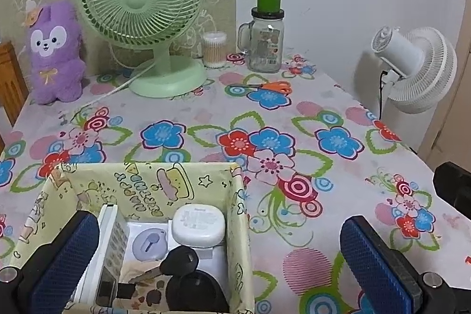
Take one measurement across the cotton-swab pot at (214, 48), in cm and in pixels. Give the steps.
Physical size ≈ 8.7 cm
Opposite edges: (213, 31), (213, 68)
Apparent size = 68 - 31 = 37 px
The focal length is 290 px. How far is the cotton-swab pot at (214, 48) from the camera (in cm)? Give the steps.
Distance from the camera = focal length × physical size / apparent size = 290 × 8.7 / 37 = 68.2 cm
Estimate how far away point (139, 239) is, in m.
0.296
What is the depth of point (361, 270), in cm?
8.5
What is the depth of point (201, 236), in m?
0.261
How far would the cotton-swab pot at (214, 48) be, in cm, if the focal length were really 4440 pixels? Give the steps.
Distance from the camera = focal length × physical size / apparent size = 4440 × 8.7 / 37 = 1044.0 cm
